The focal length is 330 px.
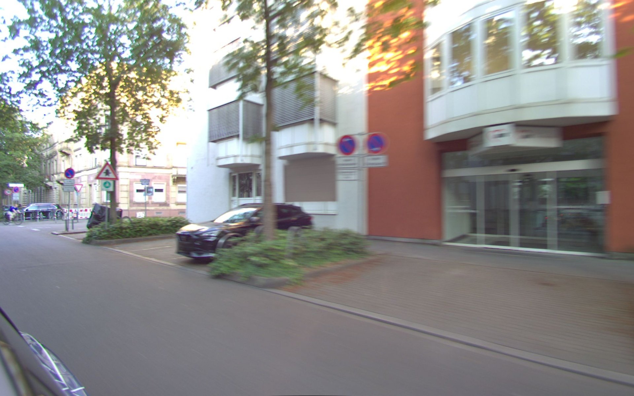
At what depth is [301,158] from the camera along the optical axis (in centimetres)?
1421

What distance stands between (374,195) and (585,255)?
20.6 ft

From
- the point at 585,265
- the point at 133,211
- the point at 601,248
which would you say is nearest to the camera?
the point at 585,265

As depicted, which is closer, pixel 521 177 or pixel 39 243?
pixel 521 177

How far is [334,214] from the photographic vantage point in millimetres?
13257

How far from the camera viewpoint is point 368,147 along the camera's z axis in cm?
898

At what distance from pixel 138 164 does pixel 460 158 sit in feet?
103

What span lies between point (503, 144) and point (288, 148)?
773 cm

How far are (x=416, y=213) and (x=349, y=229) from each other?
2687mm

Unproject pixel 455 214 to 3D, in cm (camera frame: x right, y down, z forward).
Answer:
(523, 64, 1200)

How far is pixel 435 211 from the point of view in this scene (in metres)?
10.8

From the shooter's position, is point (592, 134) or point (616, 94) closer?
point (616, 94)

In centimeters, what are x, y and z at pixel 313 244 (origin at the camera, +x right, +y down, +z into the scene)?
(3, 113, 807)

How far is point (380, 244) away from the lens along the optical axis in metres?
11.4

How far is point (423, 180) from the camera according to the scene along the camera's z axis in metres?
11.1

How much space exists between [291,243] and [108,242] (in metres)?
9.39

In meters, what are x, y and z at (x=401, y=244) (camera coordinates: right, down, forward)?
(3.06, 1.57, 11.31)

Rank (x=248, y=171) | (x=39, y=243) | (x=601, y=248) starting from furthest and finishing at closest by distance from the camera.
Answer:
(x=248, y=171) > (x=39, y=243) > (x=601, y=248)

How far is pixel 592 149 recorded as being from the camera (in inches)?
420

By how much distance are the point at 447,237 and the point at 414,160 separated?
2.76 metres

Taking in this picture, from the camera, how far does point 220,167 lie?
674 inches

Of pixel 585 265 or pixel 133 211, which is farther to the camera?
pixel 133 211

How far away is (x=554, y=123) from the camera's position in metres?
8.37
